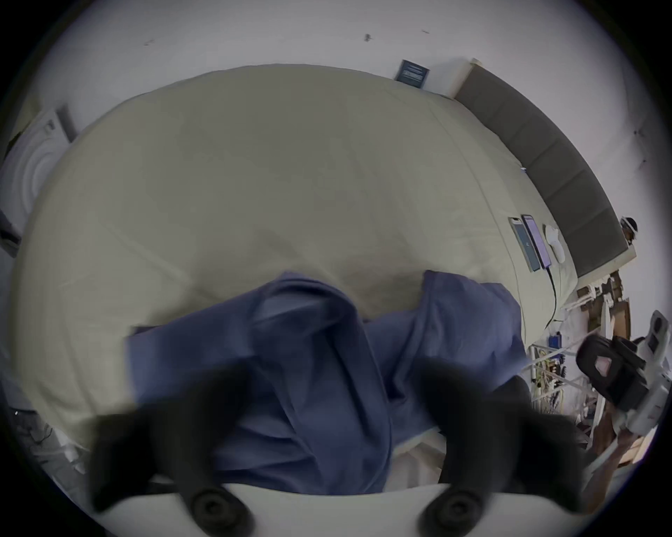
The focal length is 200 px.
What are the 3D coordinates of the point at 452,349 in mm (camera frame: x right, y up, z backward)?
(93, -64, -134)

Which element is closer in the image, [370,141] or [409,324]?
[409,324]

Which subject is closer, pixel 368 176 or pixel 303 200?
pixel 303 200

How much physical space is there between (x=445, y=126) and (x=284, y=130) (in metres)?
0.556

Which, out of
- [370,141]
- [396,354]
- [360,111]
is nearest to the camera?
[396,354]

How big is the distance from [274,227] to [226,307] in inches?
4.13

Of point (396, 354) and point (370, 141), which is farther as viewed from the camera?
point (370, 141)

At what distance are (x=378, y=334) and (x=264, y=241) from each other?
13.3 cm

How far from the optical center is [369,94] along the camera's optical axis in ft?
1.417

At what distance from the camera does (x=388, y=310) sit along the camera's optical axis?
196mm

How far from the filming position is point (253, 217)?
18.9 cm

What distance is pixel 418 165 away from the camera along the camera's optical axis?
0.321 metres

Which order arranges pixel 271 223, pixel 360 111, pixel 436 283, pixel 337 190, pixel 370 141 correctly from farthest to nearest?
pixel 360 111, pixel 370 141, pixel 337 190, pixel 271 223, pixel 436 283

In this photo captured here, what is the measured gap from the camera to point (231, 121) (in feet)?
0.785

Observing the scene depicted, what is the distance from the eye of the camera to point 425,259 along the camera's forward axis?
237 mm

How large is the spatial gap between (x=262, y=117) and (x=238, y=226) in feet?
0.756

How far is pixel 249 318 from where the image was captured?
0.360 feet

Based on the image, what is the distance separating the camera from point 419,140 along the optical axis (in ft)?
1.220

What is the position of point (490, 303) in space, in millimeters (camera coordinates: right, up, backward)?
(162, -36, -166)

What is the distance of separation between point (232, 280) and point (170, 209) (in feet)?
0.388

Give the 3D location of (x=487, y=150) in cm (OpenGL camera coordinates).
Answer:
(58.2, 45.9, -53.1)

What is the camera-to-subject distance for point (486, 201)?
36.6cm

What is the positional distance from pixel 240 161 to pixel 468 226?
14.75 inches
